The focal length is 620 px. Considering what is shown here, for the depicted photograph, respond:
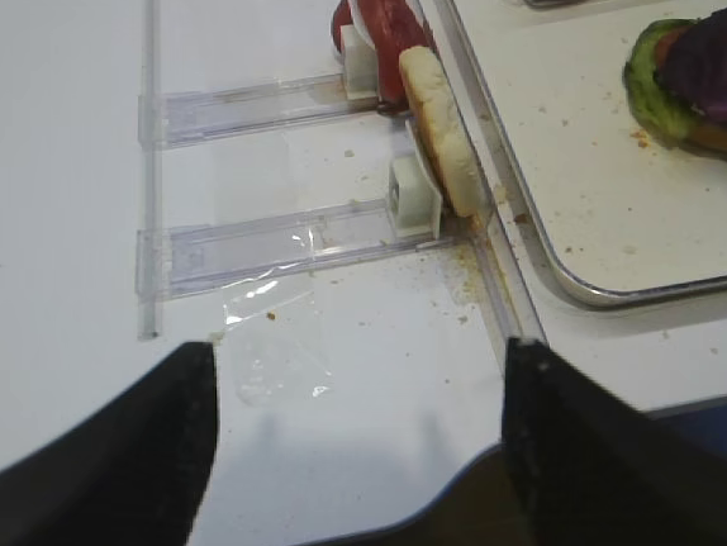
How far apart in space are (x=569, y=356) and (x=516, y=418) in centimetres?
19.1

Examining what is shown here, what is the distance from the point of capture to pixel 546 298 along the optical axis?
1.010 ft

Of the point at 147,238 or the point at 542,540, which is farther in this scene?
the point at 147,238

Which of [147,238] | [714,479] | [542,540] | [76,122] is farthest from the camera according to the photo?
[76,122]

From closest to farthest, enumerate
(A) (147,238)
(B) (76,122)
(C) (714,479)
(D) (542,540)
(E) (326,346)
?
(C) (714,479) < (D) (542,540) < (E) (326,346) < (A) (147,238) < (B) (76,122)

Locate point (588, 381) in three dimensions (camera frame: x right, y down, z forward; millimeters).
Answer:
(36, 17, 101)

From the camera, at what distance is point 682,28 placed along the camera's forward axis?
363 mm

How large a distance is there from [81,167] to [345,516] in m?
0.247

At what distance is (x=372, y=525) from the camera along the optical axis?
261 millimetres

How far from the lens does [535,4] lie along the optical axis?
1.374ft

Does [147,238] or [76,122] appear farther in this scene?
[76,122]

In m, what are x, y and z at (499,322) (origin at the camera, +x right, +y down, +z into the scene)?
(0.066, 0.024, 0.304)

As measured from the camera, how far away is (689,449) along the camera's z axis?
0.081m

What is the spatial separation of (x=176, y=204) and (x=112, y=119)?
84 millimetres

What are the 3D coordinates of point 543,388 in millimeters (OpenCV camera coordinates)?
(29, 18, 101)

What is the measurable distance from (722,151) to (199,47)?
1.081 feet

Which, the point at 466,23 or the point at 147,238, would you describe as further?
the point at 466,23

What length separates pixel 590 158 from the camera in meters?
0.351

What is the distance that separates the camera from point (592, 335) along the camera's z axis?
0.299m

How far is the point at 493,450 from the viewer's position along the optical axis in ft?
0.900

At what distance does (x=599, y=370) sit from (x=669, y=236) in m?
0.087

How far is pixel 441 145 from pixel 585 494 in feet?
0.645

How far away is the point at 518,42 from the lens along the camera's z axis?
40.0 centimetres
